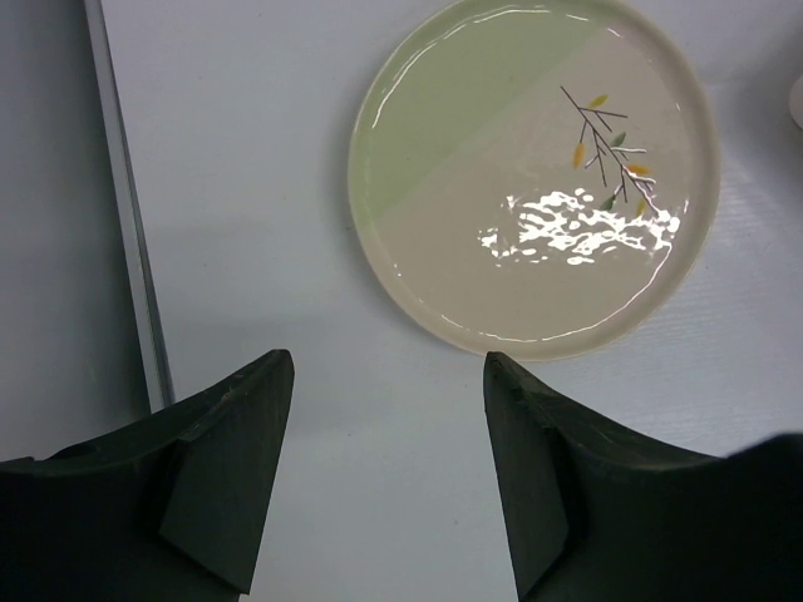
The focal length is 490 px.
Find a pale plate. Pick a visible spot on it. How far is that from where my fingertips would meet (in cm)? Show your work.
Where the fingertips would meet: at (385, 361), depth ≈ 14.9 cm
Pale plate: at (533, 176), depth ≈ 28.0 cm
Ahead = object depth − fingertip depth = 28.0 − 14.9 = 13.1 cm
Right of the fingertips ≈ 8.0 cm
Down from the fingertips ≈ -9.2 cm
Straight-line distance = √(ahead² + right² + down²) = √(13.1² + 8.0² + (-9.2)²) = 17.9 cm
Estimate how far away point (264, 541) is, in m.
0.326
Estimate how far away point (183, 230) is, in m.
0.300
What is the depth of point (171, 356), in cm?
30.9
